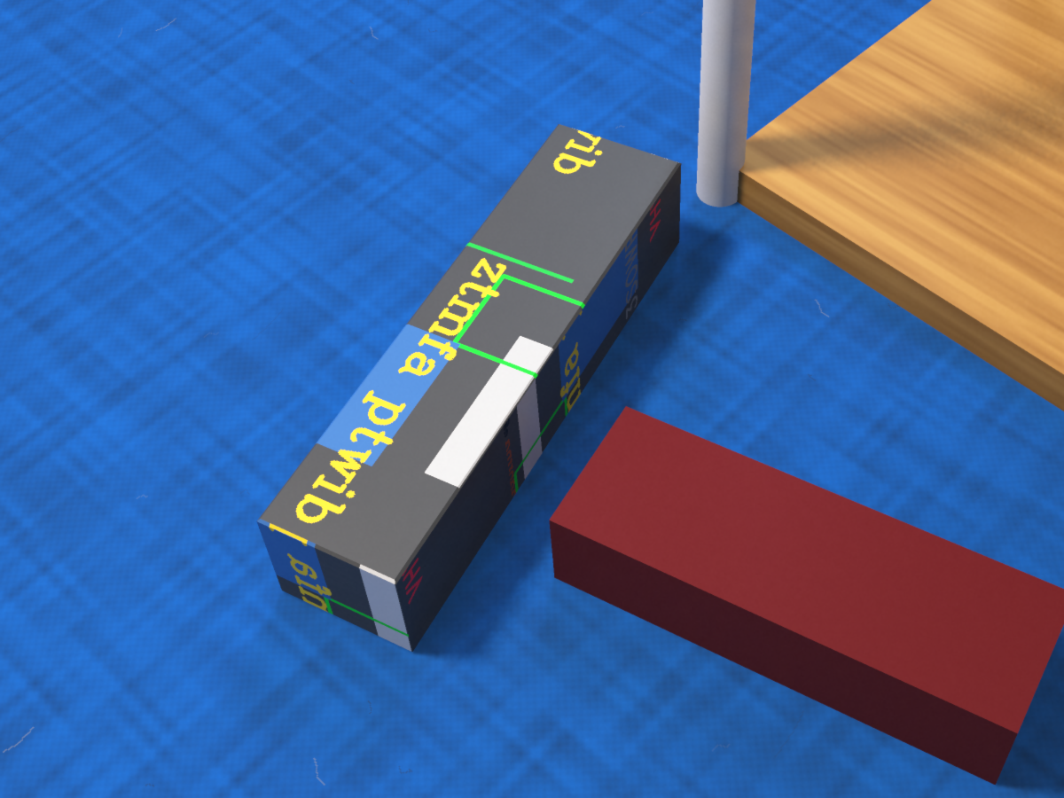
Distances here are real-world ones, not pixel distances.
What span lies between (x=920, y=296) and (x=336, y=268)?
196 mm

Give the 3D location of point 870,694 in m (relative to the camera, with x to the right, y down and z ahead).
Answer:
(0.088, 0.077, 0.397)

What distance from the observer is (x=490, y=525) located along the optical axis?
45.2cm

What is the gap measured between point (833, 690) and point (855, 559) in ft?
0.115

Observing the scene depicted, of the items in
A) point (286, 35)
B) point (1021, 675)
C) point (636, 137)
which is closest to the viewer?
point (1021, 675)

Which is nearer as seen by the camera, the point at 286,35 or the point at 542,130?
the point at 542,130

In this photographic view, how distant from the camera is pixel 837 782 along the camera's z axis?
400mm

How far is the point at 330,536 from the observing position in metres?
0.411

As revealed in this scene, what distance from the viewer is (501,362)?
0.445 metres

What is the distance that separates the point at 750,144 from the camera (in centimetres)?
52.9

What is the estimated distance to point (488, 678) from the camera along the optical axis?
42.5cm

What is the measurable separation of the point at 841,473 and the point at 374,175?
0.671ft

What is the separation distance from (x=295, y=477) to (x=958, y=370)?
0.692 ft

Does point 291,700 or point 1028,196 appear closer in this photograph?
point 291,700

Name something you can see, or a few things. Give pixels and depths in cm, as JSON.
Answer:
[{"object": "block", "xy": [810, 590], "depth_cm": 40.1}]

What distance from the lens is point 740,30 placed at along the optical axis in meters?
0.473

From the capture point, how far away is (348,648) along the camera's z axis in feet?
1.422

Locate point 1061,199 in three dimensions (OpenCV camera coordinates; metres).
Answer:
(0.175, -0.066, 0.504)
